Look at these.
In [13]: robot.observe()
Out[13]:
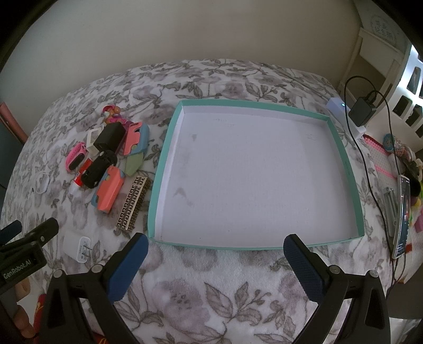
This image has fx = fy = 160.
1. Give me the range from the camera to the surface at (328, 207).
roughly 0.199 m
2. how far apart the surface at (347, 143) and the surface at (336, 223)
roughly 0.189 m
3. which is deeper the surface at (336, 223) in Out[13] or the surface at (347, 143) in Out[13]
the surface at (347, 143) in Out[13]
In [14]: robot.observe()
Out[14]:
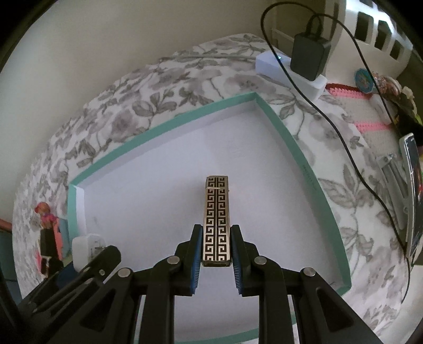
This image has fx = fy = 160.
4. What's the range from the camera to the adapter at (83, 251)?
roughly 0.104 m
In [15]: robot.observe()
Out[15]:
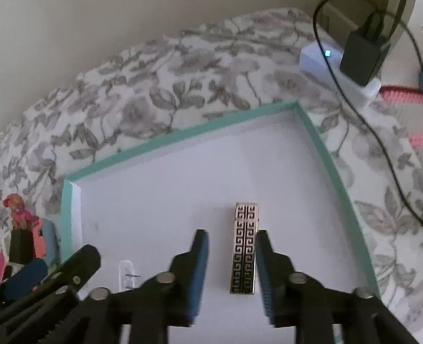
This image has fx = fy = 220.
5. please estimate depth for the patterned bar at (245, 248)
roughly 0.177 m
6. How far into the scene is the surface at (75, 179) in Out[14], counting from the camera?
roughly 0.175 m
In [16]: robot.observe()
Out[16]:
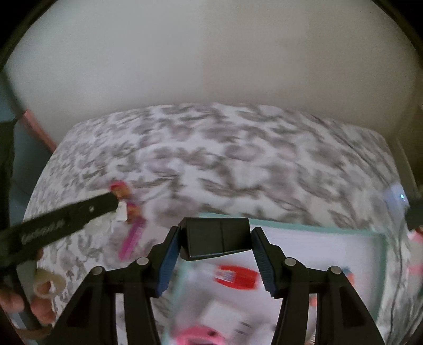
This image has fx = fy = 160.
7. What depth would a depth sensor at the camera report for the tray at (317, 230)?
roughly 0.172 m
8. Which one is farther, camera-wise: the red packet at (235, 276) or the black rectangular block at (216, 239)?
the red packet
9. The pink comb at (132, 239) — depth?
roughly 0.224 m
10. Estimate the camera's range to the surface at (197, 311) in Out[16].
roughly 0.164 m
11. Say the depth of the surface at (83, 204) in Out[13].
roughly 0.211 m
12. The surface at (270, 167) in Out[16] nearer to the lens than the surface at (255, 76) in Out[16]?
yes
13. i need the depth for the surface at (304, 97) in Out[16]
roughly 0.317 m
